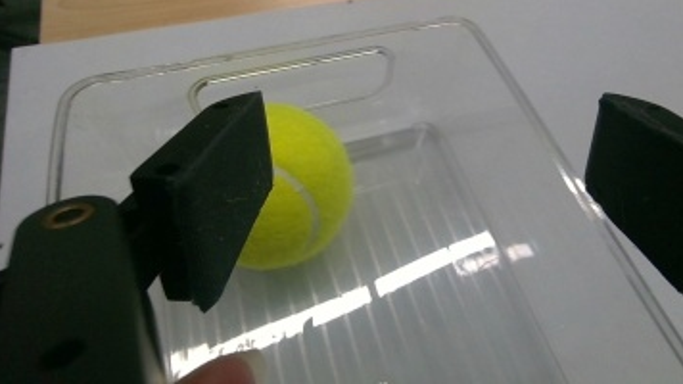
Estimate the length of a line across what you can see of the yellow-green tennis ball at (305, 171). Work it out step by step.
True size ≈ 5.6 cm
Edge pixels: (290, 263), (314, 117)
Size in the image = sqrt((314 - 290)^2 + (263 - 117)^2) = 148 px
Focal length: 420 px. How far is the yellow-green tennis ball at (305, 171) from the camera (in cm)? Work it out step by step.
Distance = focal length * true size / size in the image = 420 * 5.6 / 148 = 15.9 cm
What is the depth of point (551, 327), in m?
0.187
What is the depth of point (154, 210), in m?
0.070
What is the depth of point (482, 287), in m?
0.192
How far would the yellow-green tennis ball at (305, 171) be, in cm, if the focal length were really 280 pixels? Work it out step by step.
Distance = focal length * true size / size in the image = 280 * 5.6 / 148 = 10.6 cm
